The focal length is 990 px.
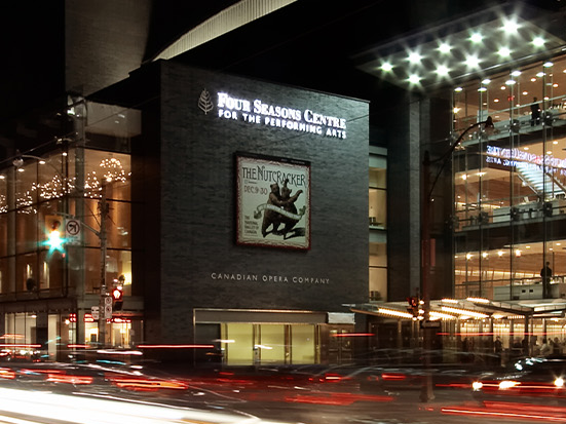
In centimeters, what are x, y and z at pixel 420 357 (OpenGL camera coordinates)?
(598, -632, -4226)

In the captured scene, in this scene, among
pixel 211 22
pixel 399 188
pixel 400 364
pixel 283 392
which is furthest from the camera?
pixel 211 22

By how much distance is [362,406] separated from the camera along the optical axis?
26.5m

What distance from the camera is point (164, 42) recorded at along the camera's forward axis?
70121 mm

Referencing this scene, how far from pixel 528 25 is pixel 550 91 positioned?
3.58 metres

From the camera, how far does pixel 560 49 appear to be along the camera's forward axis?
49.2 meters

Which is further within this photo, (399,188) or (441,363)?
(399,188)

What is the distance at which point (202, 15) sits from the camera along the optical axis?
73190mm

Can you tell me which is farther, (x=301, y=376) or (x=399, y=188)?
(x=399, y=188)

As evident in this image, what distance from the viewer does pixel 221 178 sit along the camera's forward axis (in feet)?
158

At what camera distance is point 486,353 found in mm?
44693

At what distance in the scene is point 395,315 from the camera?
4755cm

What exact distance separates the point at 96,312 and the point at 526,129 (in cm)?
2349

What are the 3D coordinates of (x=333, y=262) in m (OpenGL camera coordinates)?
(2.65, -2.63, -51.16)

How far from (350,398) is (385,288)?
28545 mm

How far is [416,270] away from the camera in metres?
54.2

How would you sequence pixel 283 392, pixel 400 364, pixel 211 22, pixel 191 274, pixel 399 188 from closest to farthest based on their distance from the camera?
pixel 283 392
pixel 400 364
pixel 191 274
pixel 399 188
pixel 211 22

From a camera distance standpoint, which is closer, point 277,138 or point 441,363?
point 441,363

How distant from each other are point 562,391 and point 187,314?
20.4m

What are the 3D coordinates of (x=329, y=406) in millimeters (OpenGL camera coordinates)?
(1234, -5130, -25866)

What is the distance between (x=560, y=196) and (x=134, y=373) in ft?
86.1

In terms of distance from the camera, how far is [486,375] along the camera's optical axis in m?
33.1

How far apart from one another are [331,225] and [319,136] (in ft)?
15.3
